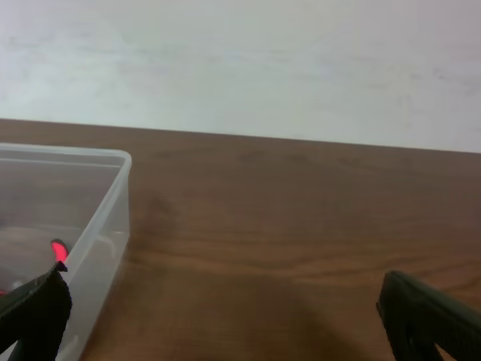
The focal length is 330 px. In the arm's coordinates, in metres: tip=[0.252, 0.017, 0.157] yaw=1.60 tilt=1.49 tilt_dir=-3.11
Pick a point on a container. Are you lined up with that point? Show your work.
Container: pixel (51, 190)
Where the gripper would land if it went straight down: below the picture
Gap right in the picture ≈ -0.177 m
Gap up in the picture ≈ 0.220 m
Picture right, in the arm's axes = (cos(yaw), sin(yaw)) = (cos(1.60), sin(1.60)) = (-0.029, 1.000)
Picture up, in the arm's axes = (-sin(yaw), cos(yaw)) = (-1.000, -0.029)
Move = gap right · picture right + gap up · picture up = -0.177 · (-0.029, 1.000) + 0.220 · (-1.000, -0.029) = (-0.215, -0.183) m
Goal = tip + move = (0.252, 0.017) + (-0.215, -0.183) = (0.037, -0.166) m
Distance to move = √((-0.215)² + (-0.183)²) = 0.282 m
Lined up (within 0.02 m)? 0.282 ≥ 0.02, so no
